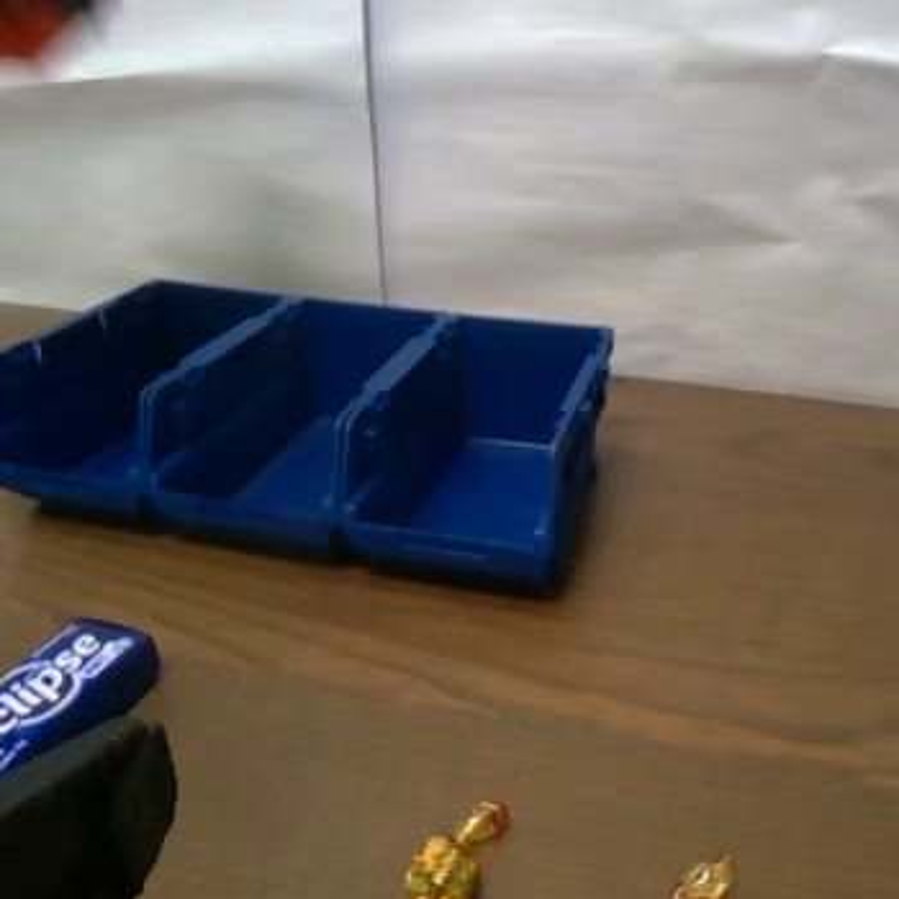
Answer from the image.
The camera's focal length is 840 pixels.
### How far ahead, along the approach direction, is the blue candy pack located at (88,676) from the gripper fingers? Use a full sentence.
Measured along the approach axis, the fingertips are short of the blue candy pack located at (88,676) by 0.153 m.

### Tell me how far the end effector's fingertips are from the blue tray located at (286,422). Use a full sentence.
The separation between the fingertips and the blue tray located at (286,422) measures 0.424 m.

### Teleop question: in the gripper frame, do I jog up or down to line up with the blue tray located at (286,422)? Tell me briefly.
Move down.

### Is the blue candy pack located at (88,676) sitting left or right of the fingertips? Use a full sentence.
Aligning the TCP with the blue candy pack located at (88,676) requires a shift to the left.

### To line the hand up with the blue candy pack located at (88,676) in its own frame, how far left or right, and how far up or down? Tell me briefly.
It's 0.177 m left and 0.134 m down.

